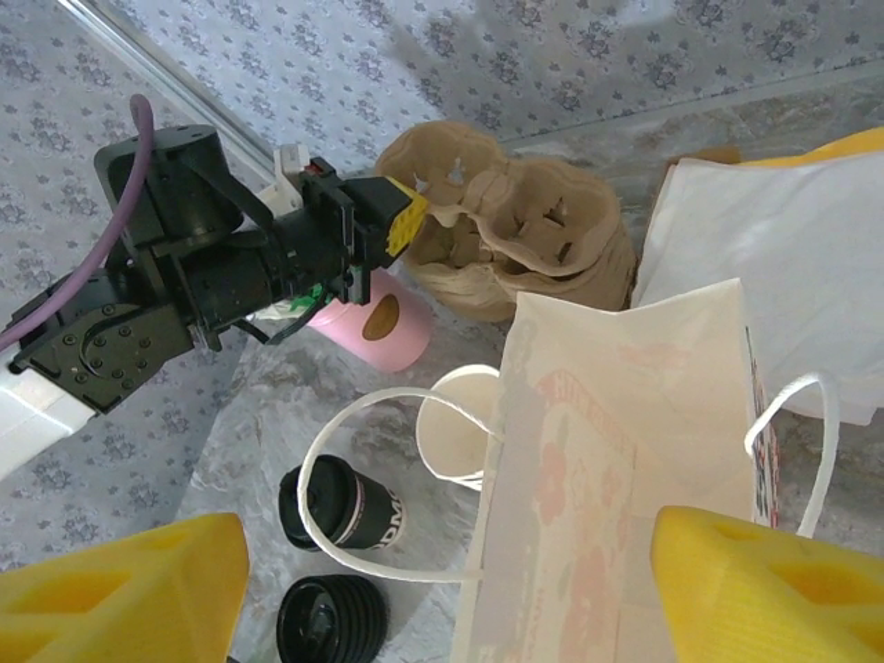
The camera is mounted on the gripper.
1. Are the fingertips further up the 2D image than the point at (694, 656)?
Yes.
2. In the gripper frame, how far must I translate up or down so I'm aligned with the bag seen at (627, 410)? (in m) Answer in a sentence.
The up/down offset of the bag seen at (627, 410) from the tool axis, in the tool frame, is 0.160 m down.
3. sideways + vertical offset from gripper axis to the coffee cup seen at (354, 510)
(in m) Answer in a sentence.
To line the gripper up with the coffee cup seen at (354, 510) in its own frame, it should move 0.082 m left and 0.286 m down.
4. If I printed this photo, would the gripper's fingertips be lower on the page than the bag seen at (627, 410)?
Yes.
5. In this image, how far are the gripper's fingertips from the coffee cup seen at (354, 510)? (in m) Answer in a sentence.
The gap from the gripper tips to the coffee cup seen at (354, 510) is around 0.428 m.
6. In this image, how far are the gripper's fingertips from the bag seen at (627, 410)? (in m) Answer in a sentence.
The gap from the gripper tips to the bag seen at (627, 410) is around 0.352 m.
